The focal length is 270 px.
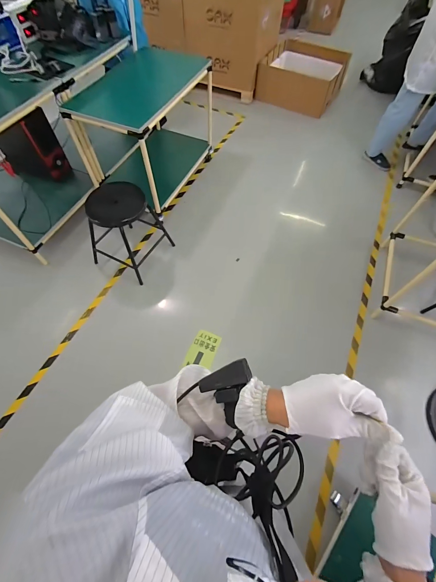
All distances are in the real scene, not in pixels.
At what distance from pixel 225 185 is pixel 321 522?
89.15 inches

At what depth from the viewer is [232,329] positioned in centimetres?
158.4

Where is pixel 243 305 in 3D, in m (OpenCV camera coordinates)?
(0.145, 0.081, 1.578)

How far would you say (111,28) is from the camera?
161.4 cm

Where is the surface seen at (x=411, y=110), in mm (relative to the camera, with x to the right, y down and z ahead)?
(1276, -1185, 1800)

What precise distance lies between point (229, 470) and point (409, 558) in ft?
0.670

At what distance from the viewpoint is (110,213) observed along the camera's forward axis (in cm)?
150.7

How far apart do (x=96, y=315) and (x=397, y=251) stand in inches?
71.65

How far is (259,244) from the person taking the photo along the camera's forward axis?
2.108 meters

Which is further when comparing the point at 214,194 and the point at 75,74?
the point at 214,194

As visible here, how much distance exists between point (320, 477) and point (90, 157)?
2181 millimetres

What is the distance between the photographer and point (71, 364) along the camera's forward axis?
149.1 cm

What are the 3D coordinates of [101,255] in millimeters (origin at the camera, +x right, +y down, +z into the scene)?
(-771, -234, 1807)

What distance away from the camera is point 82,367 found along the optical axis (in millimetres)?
1516

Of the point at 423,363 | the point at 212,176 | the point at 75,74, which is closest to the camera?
the point at 423,363

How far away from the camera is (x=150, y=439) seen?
0.261 metres

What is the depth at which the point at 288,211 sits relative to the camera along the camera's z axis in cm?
253.0

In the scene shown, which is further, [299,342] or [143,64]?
[143,64]

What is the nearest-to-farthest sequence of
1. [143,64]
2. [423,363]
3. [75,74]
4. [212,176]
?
[423,363]
[75,74]
[143,64]
[212,176]

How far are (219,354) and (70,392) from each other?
32.58 inches

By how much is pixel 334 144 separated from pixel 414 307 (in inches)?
62.41

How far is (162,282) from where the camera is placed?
1.761m

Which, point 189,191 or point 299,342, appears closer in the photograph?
point 299,342
